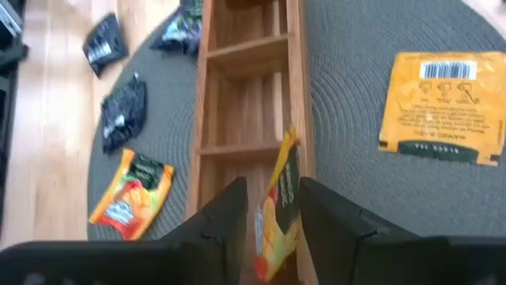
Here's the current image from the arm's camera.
[request] Estimate the gripper-frame move that brings the fingertips to the wooden tray located at column 254, row 98. [metres] Leave out the unit. Positive means right and up and forward.
[reply] (-0.008, +0.015, +0.122)
